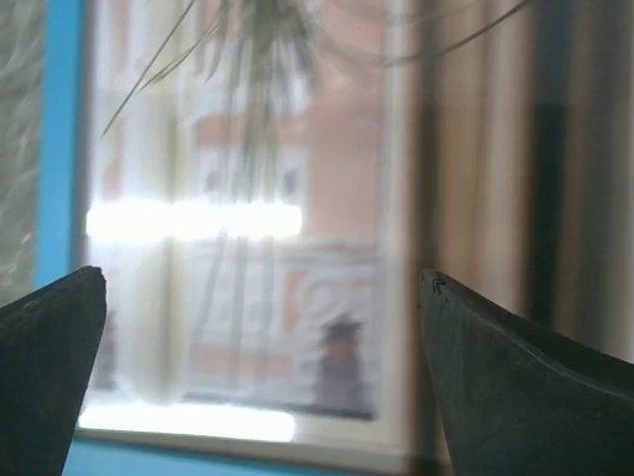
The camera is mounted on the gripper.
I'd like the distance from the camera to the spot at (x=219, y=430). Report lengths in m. about 0.291 metres
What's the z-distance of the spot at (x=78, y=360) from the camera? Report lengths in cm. about 12.5 centimetres
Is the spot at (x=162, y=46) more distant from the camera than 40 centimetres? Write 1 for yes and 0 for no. 0
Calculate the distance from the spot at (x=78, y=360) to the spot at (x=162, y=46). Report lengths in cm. about 21.7 centimetres
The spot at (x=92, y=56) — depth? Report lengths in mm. about 295 millimetres
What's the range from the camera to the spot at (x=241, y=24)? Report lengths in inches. about 11.1 inches
